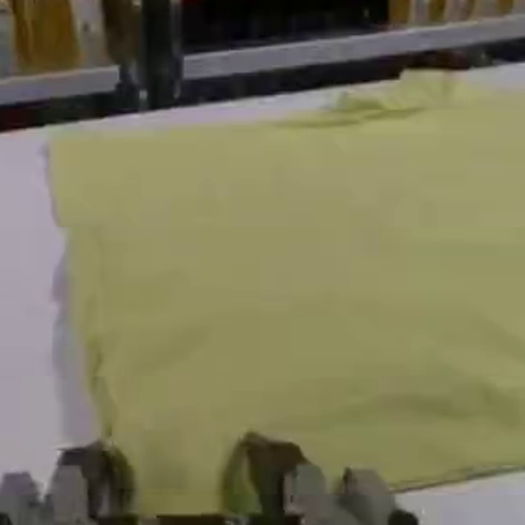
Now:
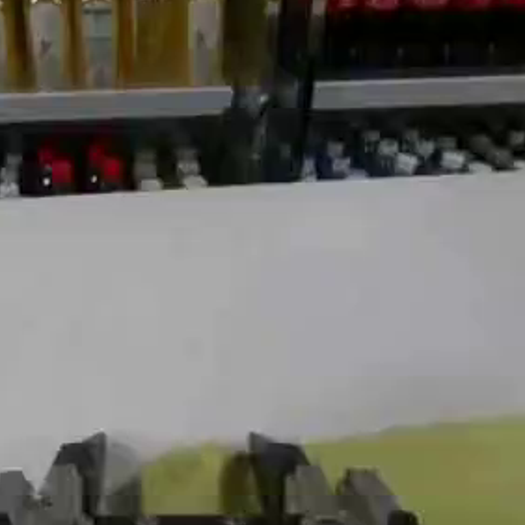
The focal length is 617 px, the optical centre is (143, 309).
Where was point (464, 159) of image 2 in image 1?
hidden
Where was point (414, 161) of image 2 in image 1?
hidden
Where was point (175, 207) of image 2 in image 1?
[48, 137]
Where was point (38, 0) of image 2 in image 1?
out of view
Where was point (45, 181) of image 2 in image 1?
out of view
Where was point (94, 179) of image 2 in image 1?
hidden
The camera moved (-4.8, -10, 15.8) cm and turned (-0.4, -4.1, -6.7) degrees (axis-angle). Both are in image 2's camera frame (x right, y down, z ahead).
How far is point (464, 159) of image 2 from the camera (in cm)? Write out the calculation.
Match in image 1: hidden, so can't triangulate
Estimated depth ≈ 103.7 cm
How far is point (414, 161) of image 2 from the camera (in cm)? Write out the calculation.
Match in image 1: hidden, so can't triangulate
Estimated depth ≈ 99.4 cm
